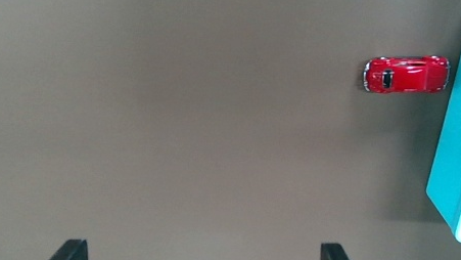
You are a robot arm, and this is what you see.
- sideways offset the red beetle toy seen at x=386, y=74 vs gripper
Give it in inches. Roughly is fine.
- Approximately 8 inches right.
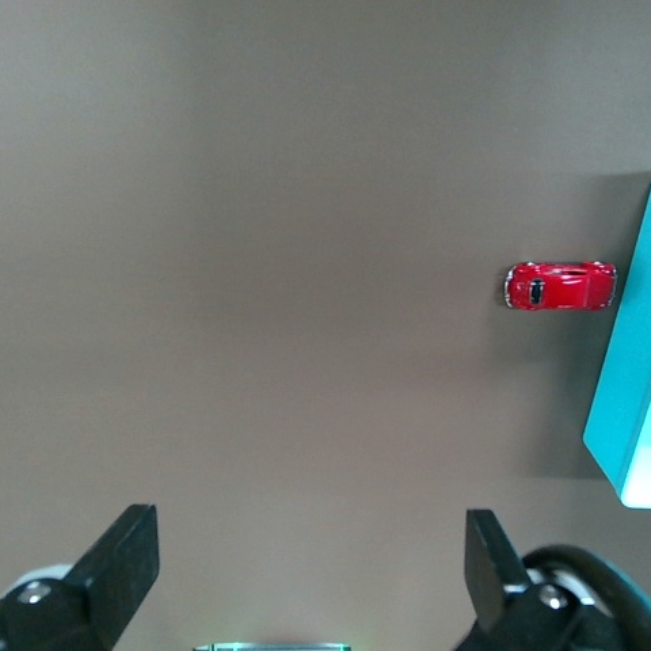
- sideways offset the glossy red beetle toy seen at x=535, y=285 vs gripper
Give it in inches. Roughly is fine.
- Approximately 8 inches right.
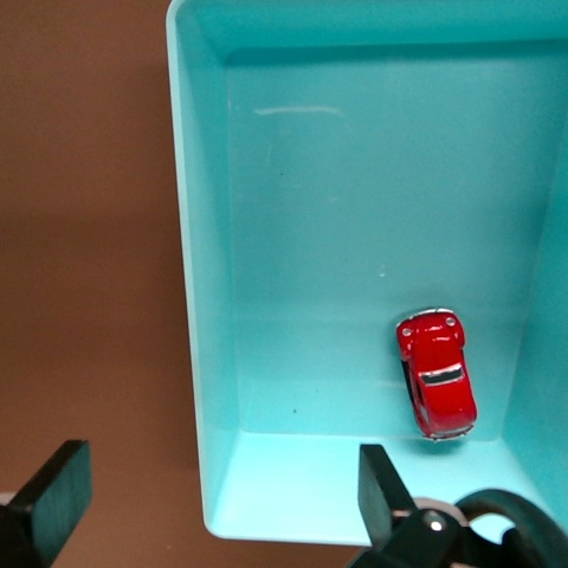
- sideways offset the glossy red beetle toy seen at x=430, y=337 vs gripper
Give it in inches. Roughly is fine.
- Approximately 5 inches right.
